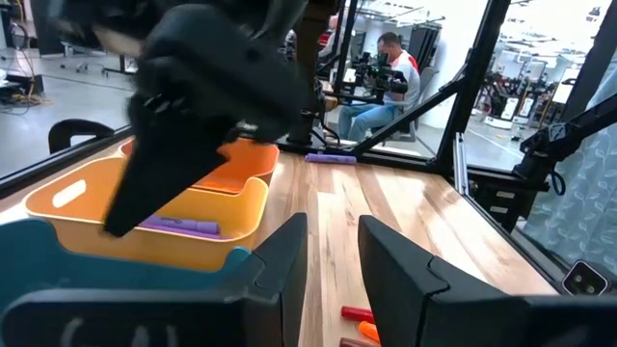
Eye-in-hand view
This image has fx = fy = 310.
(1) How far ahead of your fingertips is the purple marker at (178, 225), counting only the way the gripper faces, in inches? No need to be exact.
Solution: 9
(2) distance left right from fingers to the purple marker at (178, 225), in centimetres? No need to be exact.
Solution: 17 to the left
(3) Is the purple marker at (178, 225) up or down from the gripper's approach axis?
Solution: down
